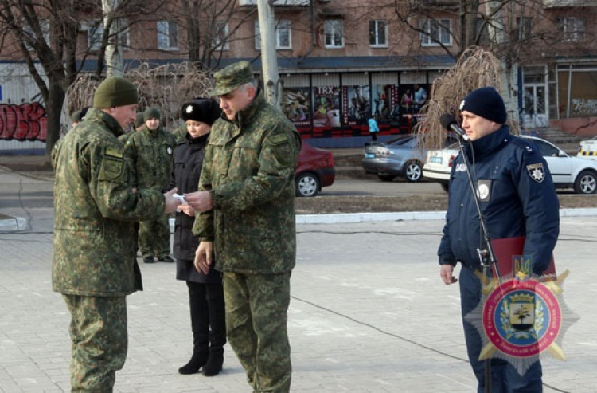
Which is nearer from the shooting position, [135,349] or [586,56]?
[135,349]

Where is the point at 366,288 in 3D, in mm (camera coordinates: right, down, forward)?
(741, 997, 10781)

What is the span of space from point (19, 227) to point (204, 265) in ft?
36.5

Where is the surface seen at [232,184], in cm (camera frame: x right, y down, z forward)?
(-36, -7, 546)

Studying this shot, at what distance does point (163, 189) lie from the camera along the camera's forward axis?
11.2 m

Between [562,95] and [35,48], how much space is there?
30394 millimetres

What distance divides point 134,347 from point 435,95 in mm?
18726

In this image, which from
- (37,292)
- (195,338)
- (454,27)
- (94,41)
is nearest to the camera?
(195,338)

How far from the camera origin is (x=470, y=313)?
17.5 feet

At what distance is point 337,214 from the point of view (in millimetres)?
17578

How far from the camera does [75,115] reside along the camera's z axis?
12.4m

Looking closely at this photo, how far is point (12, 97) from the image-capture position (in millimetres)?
42812

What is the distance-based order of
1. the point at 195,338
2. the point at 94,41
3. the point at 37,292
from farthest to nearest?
the point at 94,41, the point at 37,292, the point at 195,338

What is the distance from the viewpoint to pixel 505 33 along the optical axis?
3219cm

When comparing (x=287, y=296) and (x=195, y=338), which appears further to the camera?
(x=195, y=338)

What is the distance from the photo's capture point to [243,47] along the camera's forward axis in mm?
47000

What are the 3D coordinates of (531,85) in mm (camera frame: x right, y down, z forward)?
(12020, -5712, 51094)

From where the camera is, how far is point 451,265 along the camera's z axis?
5.75 metres

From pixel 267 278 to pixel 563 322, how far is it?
165 cm

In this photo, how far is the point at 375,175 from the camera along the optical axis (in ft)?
110

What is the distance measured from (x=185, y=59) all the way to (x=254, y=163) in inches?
1551

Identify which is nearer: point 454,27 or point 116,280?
point 116,280

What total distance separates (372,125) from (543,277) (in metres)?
37.2
